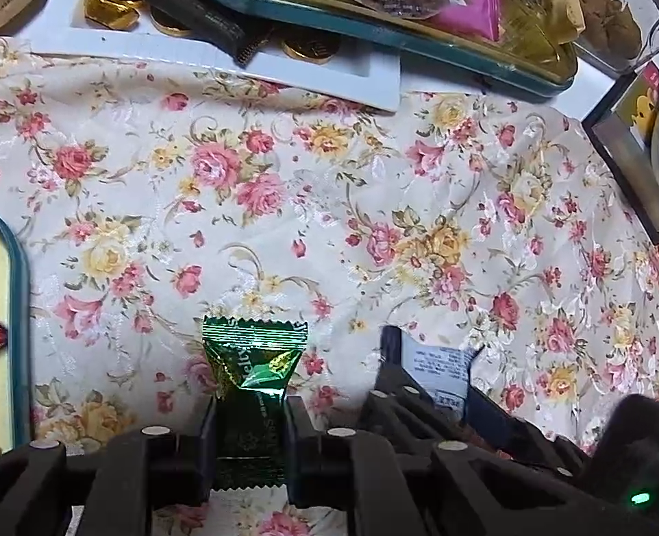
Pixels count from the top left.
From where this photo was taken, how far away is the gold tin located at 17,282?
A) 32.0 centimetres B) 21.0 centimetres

B

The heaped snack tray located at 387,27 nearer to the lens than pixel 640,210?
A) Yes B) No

A

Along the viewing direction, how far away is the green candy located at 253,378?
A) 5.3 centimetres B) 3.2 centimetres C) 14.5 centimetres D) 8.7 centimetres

C

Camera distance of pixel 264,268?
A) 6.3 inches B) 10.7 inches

B

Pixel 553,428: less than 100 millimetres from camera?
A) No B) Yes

A

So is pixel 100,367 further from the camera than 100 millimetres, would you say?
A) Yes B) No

A

